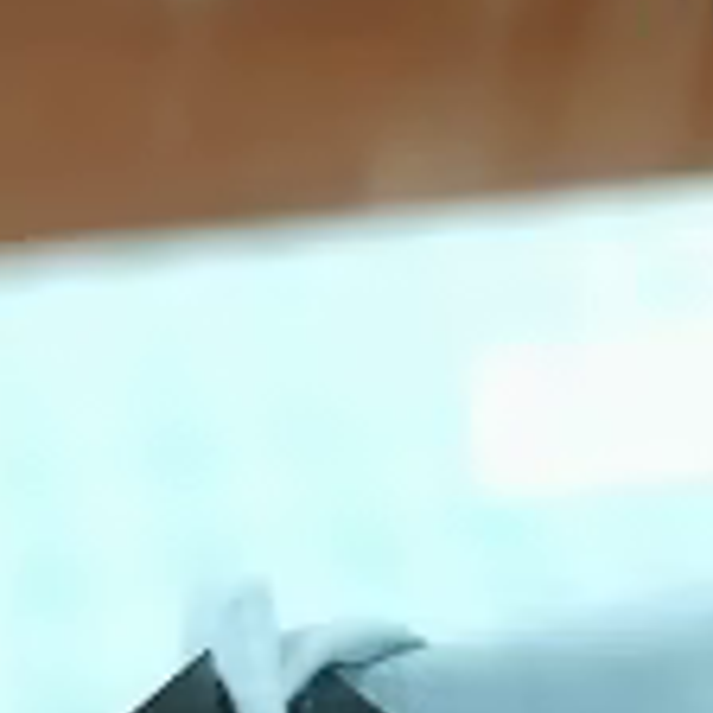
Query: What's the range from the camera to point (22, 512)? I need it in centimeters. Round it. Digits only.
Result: 76
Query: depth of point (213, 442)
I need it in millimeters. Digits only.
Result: 799
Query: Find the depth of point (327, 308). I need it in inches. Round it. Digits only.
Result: 34
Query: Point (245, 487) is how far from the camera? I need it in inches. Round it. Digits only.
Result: 31
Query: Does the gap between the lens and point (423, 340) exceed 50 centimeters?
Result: Yes.
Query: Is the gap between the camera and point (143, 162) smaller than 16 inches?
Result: No.
